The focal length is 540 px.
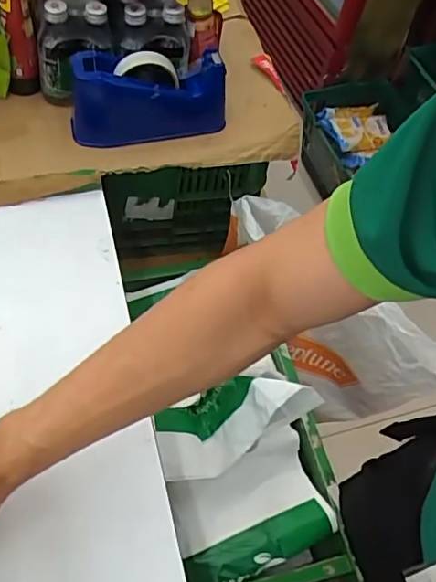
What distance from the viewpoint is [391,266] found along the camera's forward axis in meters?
0.281

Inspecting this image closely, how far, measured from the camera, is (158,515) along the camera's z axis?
50.1 cm

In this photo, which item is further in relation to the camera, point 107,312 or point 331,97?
point 331,97

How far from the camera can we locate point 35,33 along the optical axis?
27.72 inches

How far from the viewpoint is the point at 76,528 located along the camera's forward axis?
0.494m

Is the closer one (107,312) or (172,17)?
(107,312)

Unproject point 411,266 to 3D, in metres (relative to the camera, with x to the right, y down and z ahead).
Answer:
(0.097, -0.013, 0.277)

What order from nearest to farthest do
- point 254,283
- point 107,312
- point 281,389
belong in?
point 254,283, point 107,312, point 281,389

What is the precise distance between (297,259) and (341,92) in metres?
1.512

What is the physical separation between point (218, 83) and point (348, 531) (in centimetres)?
57.1

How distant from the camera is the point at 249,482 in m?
0.691

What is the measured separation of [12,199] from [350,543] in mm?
566

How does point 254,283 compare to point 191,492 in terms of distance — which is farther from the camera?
point 191,492

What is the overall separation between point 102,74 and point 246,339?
1.428ft

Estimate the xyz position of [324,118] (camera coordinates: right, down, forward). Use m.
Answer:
(0.325, -0.532, 1.655)

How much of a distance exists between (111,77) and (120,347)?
40.8 centimetres

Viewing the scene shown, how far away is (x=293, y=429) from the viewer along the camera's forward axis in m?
0.705

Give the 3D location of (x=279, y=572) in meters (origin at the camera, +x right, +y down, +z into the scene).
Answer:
(0.069, 0.321, 0.648)

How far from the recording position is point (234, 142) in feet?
2.409

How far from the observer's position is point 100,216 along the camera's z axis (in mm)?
644

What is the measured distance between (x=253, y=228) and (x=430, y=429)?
1.245 feet

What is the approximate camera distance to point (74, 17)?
665 millimetres

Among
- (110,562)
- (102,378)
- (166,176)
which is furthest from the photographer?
(166,176)
